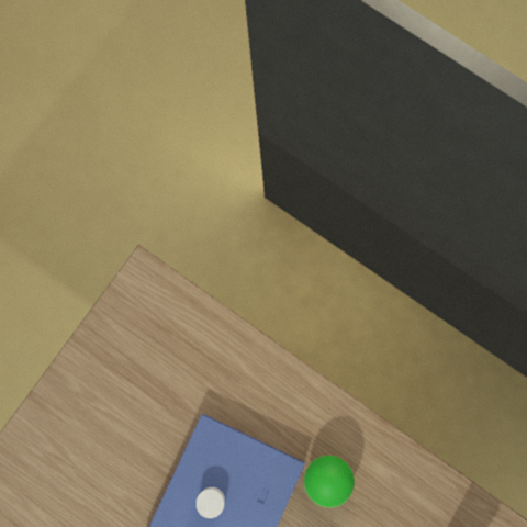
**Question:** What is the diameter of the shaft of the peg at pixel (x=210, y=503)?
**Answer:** 36mm

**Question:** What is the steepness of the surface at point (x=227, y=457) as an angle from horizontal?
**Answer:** 0 deg

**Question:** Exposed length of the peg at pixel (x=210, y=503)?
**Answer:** 27mm

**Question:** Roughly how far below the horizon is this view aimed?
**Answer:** 81 deg

